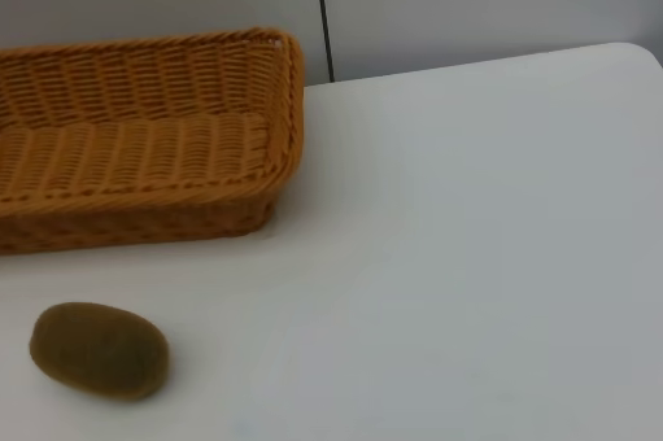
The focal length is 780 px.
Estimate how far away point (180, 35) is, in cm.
60.6
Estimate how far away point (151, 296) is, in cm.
51.5
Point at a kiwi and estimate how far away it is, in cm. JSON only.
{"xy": [99, 349], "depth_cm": 43.0}
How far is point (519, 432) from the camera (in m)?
0.424
